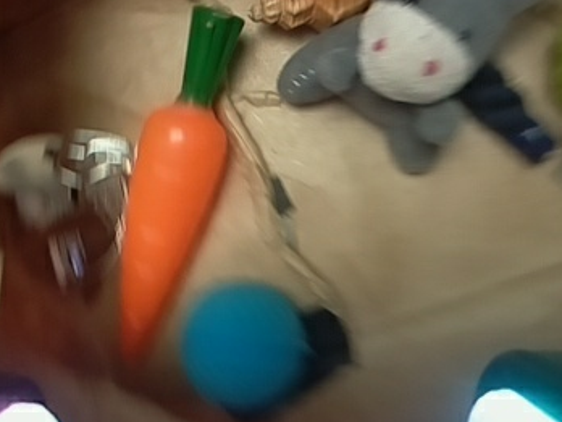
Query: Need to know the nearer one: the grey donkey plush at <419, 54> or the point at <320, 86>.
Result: The grey donkey plush at <419, 54>, it seems.
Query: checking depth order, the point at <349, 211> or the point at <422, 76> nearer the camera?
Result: Closer: the point at <422, 76>
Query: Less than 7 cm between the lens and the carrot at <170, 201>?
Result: no
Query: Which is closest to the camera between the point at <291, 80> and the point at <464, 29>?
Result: Closer: the point at <464, 29>
